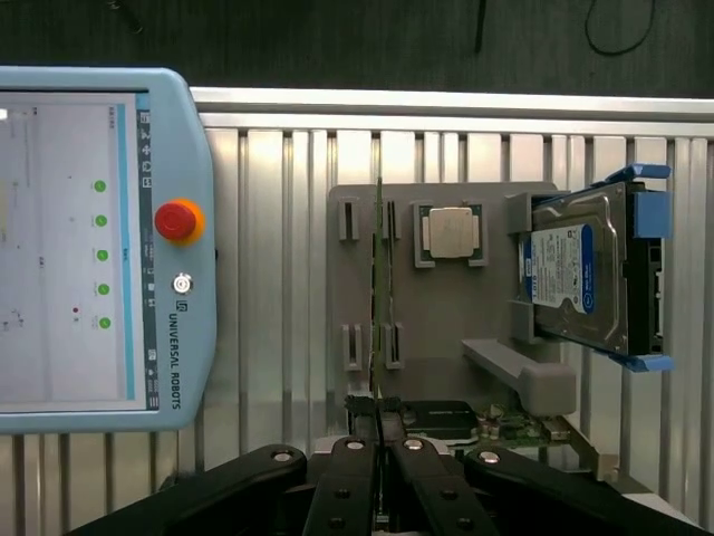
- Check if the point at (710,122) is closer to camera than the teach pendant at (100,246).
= No.
